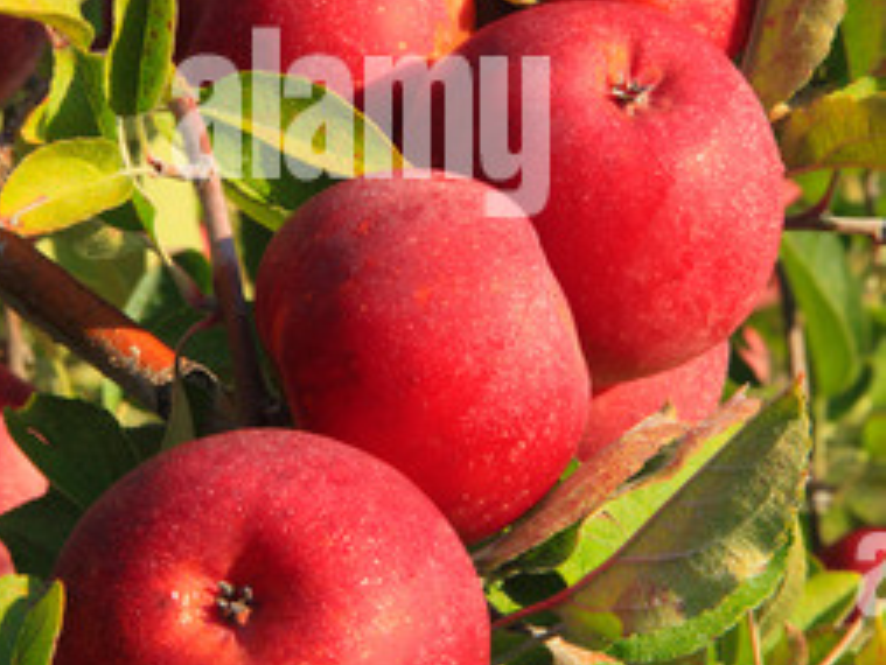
Could you work out the distance between the apple @ [271, 624] and the apple cluster @ [435, 253] (mm)? A rough figure will do. Answer in a sentence. The segment joining the apple @ [271, 624] and the apple cluster @ [435, 253] has a length of 79 mm.
What depth would a depth sensor at the camera report for the apple @ [271, 624] (mm)? A rough figure will do. Answer in a sentence. The distance between the lens and the apple @ [271, 624] is 511 mm.
Checking: how far is the apple cluster from my camera right now (mm)? A rough figure will do. Answer in a sentence. The distance between the lens and the apple cluster is 547 mm.
